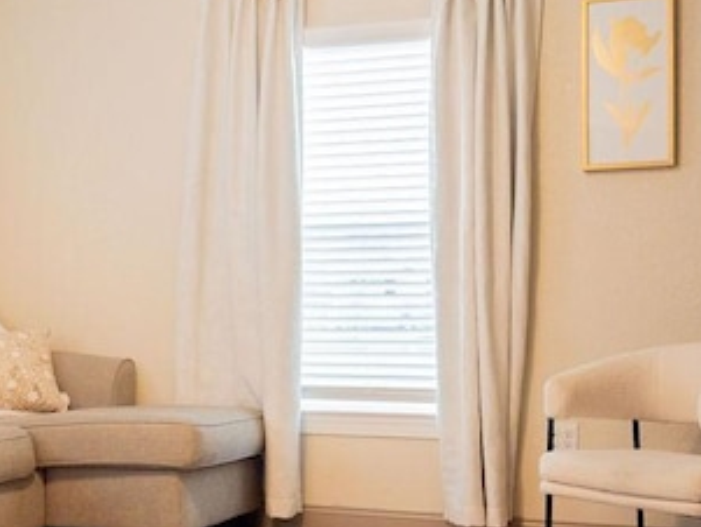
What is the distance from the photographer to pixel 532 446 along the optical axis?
4.75 m

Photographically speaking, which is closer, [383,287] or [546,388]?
[546,388]

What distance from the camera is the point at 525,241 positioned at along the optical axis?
4680 mm

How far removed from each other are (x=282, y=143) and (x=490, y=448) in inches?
54.8

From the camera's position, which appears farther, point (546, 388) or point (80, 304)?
point (80, 304)

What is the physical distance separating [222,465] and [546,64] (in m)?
1.84

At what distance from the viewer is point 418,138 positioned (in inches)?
196

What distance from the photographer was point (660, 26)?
465cm

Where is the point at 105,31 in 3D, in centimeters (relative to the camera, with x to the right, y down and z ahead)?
(-101, -96, 536)

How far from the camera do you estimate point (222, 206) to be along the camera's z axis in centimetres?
508

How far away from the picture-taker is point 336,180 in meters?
5.06

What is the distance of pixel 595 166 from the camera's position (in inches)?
185

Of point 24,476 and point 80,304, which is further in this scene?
point 80,304

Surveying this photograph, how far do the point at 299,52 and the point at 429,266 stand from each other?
971mm

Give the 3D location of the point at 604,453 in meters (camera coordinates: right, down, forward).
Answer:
(0.78, 0.59, 4.09)

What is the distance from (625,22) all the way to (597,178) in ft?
1.77

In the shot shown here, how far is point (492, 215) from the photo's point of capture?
472 cm

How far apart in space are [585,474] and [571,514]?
867 mm

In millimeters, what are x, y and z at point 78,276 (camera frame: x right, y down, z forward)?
(-1139, 51, 5354)

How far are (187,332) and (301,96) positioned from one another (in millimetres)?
1013

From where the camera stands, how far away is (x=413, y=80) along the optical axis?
16.4 ft
